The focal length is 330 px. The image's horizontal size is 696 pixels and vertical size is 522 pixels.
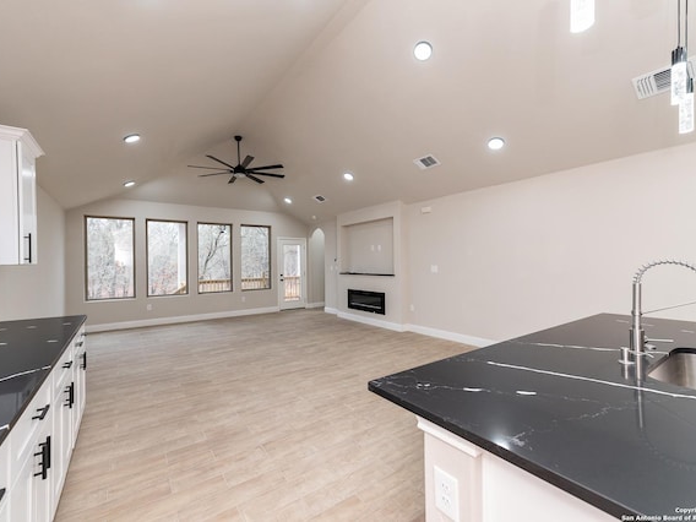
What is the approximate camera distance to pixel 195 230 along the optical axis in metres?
7.54

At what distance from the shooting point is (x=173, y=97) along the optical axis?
9.95 ft

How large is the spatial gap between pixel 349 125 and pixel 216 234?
482 cm

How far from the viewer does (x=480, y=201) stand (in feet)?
16.9

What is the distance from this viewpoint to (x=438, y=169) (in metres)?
5.00

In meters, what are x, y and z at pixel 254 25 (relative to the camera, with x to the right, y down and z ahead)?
(-0.73, -1.83, 2.49)

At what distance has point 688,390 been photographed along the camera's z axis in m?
1.07

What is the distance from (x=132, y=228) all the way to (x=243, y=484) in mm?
6553

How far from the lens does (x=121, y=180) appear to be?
519 cm

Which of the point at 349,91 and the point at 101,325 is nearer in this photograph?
the point at 349,91

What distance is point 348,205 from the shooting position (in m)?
7.22

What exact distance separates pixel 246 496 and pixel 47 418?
44.7 inches

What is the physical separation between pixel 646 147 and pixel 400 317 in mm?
4216

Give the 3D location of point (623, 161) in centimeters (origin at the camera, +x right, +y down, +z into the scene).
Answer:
(310, -113, 383)

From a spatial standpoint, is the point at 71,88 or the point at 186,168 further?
the point at 186,168

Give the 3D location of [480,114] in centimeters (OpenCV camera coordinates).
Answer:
(150, -167, 377)

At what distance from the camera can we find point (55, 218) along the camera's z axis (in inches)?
202

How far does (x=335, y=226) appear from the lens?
8.48 metres

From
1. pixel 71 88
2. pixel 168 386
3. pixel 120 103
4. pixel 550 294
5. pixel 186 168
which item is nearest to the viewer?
pixel 71 88

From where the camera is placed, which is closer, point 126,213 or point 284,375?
point 284,375

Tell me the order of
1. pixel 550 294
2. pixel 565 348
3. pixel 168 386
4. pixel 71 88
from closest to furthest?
pixel 565 348, pixel 71 88, pixel 168 386, pixel 550 294

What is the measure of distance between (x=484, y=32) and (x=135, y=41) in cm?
278

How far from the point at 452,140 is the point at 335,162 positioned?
7.05 ft
